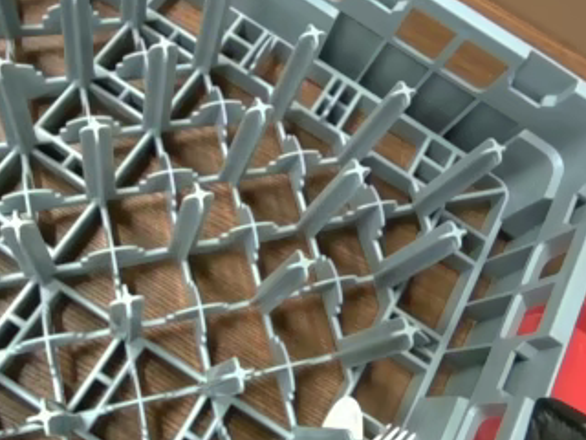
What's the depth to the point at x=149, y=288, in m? 0.321 meters
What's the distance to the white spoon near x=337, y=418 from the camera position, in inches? 12.0 inches
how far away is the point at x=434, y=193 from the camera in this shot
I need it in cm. 34.9 centimeters
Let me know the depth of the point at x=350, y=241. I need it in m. 0.364 meters
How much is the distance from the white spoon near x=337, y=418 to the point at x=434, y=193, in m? 0.137 meters
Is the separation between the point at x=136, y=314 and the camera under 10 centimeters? no
